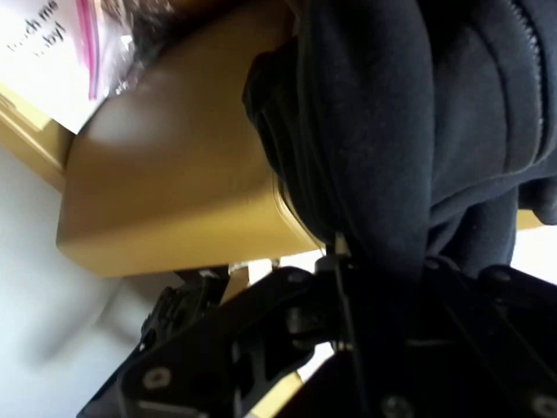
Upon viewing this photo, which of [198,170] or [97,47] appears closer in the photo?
[198,170]

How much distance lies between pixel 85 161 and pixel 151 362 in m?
0.927

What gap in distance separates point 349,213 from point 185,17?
871 millimetres

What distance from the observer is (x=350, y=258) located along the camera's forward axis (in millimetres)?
131

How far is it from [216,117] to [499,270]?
2.029 ft

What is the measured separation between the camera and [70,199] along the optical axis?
0.923 metres

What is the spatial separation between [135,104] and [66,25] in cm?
20.7

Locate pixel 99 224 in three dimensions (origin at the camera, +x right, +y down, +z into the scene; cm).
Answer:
(-33.8, 3.0, 82.1)

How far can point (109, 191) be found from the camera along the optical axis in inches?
32.55

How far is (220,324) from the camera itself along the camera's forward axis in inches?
3.96

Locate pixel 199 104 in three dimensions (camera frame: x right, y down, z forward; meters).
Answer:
(-0.135, -0.179, 0.735)

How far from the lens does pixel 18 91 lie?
869mm

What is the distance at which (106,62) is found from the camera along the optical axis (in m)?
0.882

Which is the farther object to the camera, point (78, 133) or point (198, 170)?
point (78, 133)

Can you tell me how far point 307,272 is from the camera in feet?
0.408

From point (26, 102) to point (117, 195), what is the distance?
31.2 cm

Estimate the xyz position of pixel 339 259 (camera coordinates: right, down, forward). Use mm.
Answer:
(19, 16, 132)

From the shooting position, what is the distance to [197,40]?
821 millimetres

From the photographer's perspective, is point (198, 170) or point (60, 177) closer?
point (198, 170)

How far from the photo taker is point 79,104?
0.912m

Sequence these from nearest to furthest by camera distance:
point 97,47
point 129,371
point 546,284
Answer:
point 129,371 < point 546,284 < point 97,47

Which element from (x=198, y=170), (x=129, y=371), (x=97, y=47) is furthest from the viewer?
(x=97, y=47)

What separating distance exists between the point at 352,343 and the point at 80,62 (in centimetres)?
96.3
